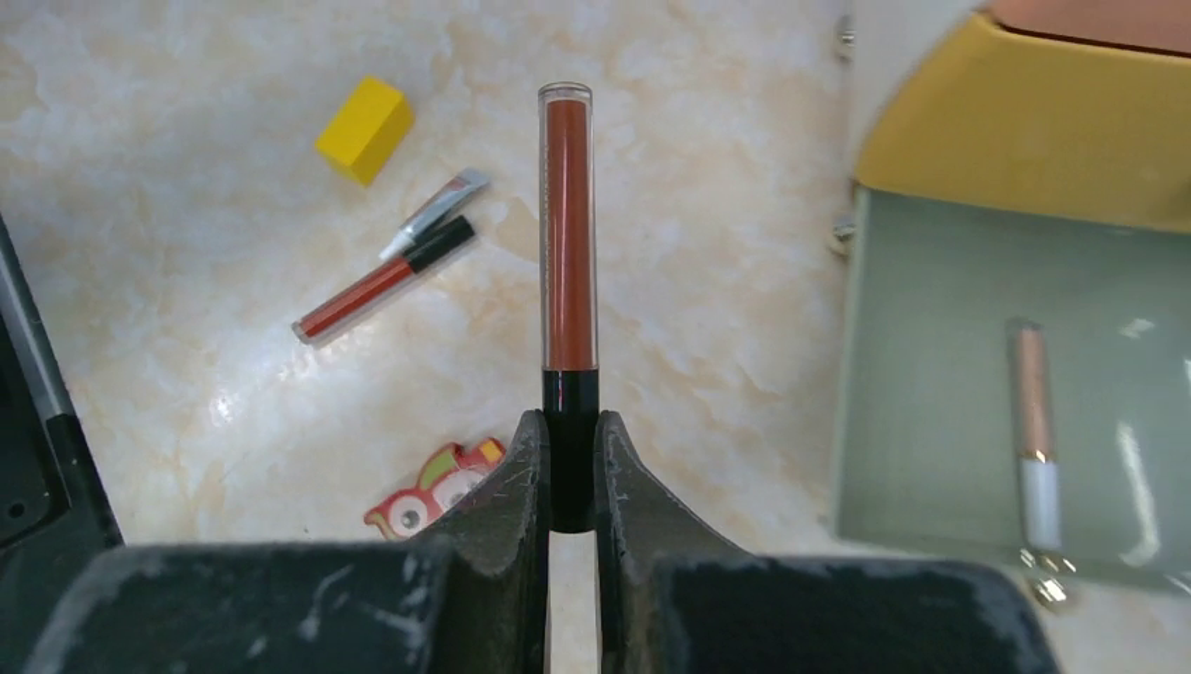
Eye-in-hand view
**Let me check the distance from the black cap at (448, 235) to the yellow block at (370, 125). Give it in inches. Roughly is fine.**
Approx. 3 inches

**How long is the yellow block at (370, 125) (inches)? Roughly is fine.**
Approx. 2 inches

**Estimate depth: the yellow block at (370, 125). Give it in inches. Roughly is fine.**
Approx. 12 inches

